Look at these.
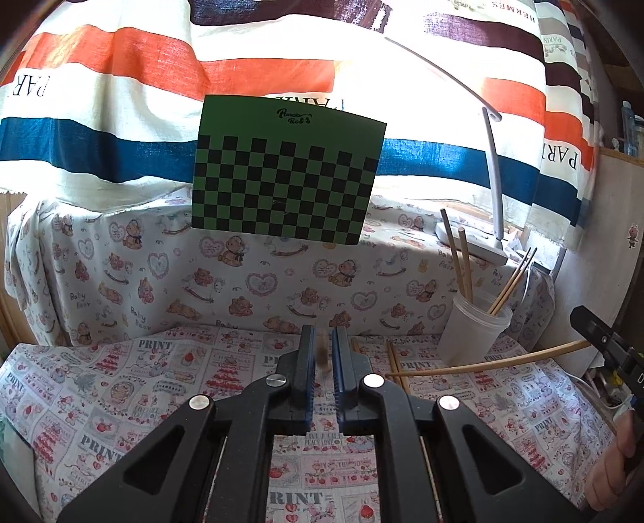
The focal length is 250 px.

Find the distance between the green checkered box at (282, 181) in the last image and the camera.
21.3 cm
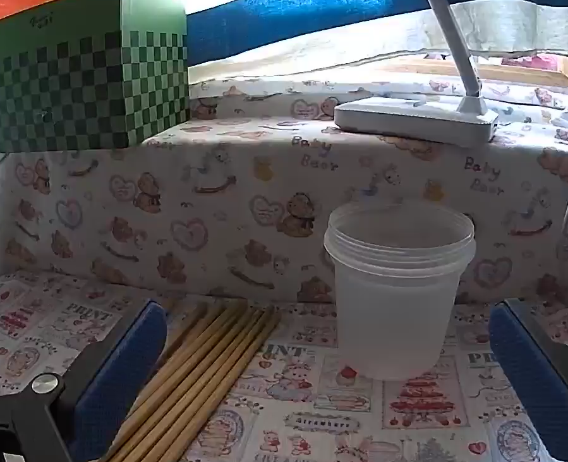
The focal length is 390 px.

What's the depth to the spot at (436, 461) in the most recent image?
17.7 cm
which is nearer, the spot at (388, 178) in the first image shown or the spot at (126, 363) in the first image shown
The spot at (126, 363) in the first image shown
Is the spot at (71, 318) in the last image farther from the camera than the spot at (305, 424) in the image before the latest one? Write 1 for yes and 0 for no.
1
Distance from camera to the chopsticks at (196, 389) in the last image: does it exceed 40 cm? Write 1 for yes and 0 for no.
0
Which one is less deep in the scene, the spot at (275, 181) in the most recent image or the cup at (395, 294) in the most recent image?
The cup at (395, 294) in the most recent image
